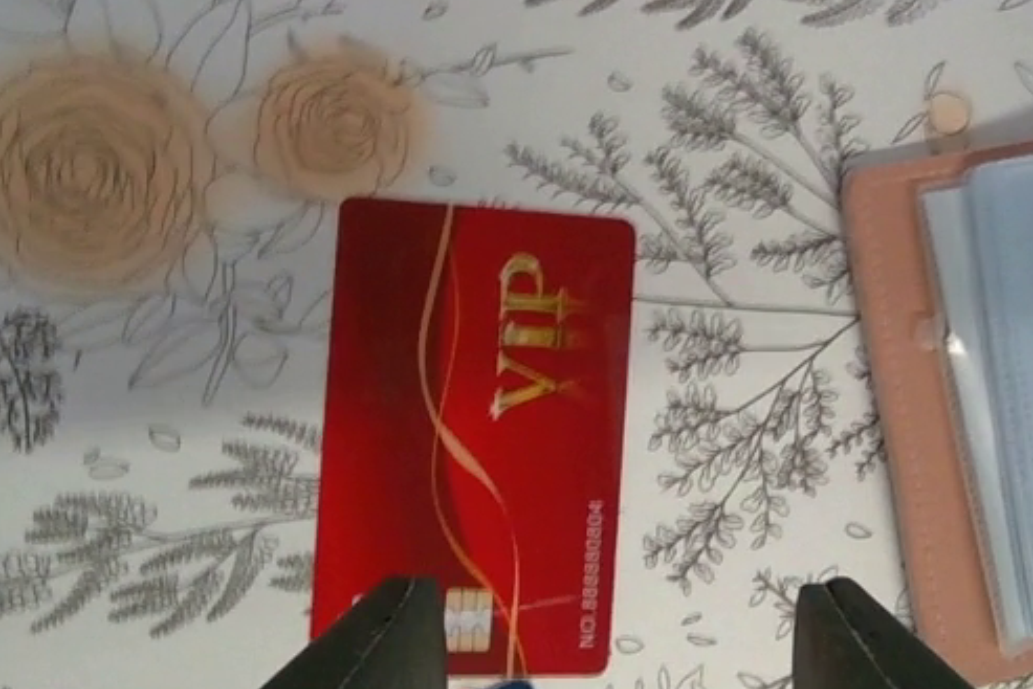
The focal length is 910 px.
What length does the red card near [482, 292] have?

approximately 0.085 meters

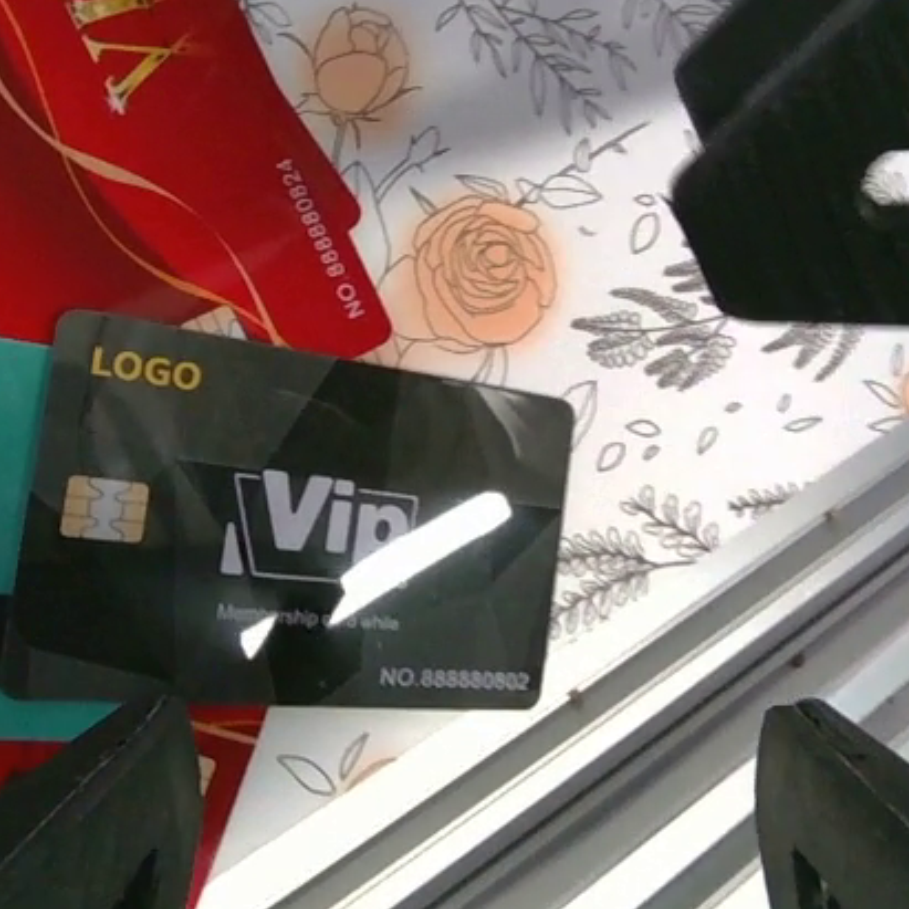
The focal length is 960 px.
What length does the black VIP card near [293, 520] have?

approximately 0.084 meters

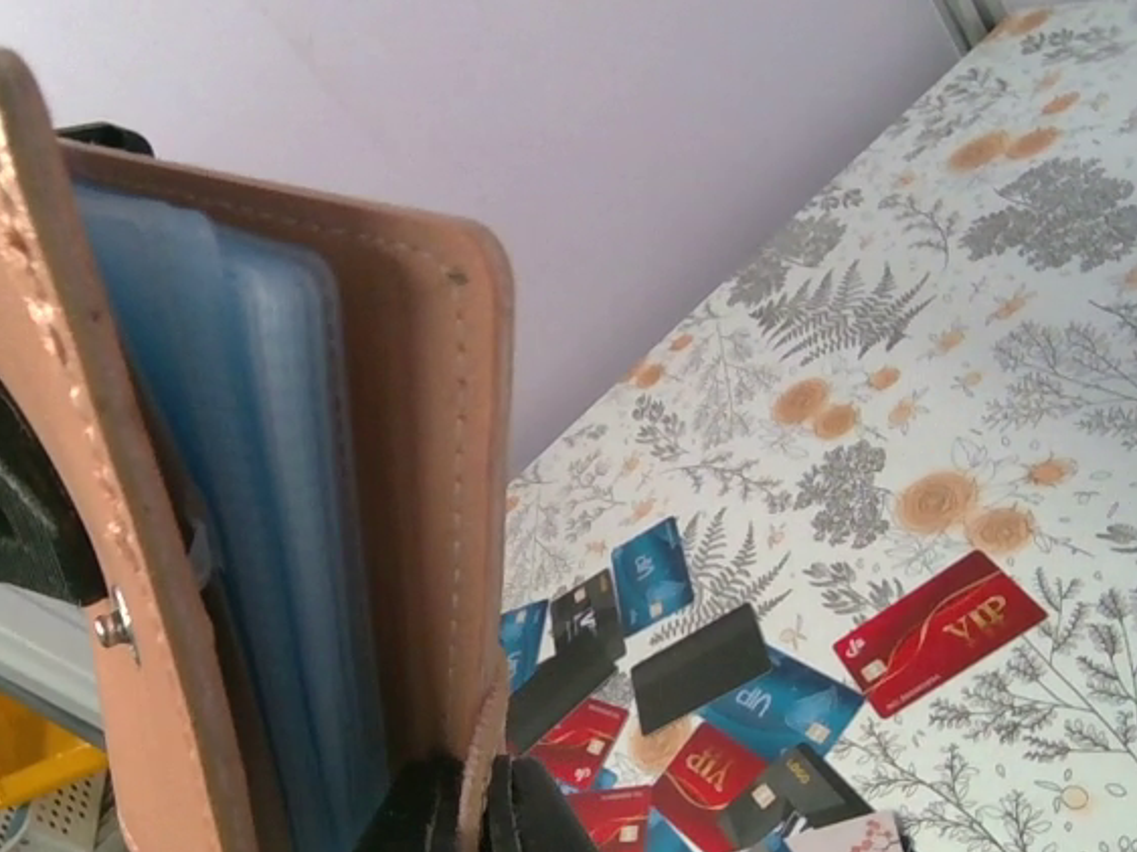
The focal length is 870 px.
What length does the black card near [719, 658] have?

approximately 0.082 meters

